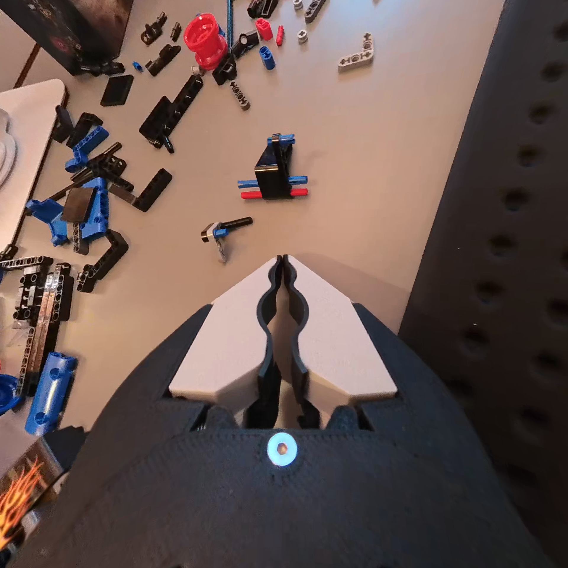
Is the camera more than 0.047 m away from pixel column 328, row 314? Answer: yes
